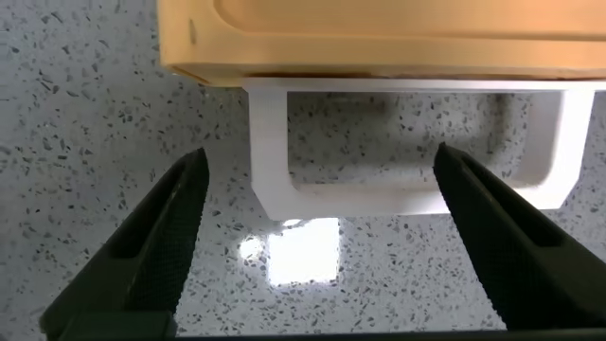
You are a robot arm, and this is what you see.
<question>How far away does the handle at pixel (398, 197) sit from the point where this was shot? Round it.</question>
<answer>Around 13 centimetres.</answer>
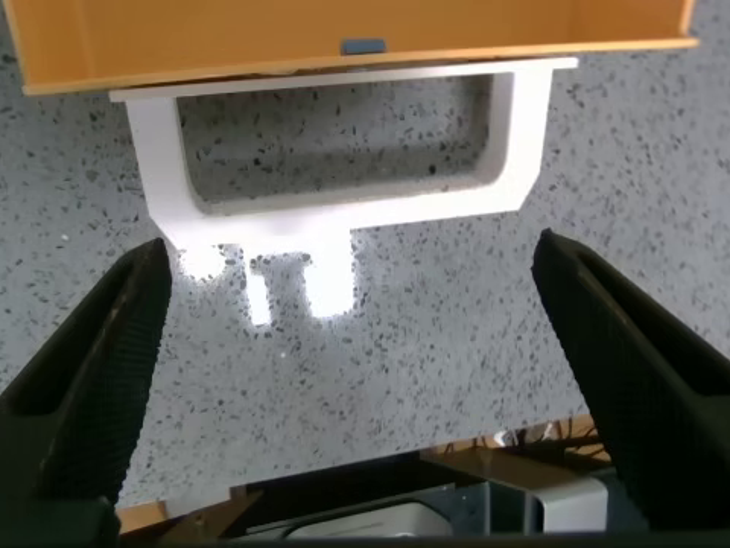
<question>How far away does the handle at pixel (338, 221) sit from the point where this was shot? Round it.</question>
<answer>Around 18 centimetres.</answer>
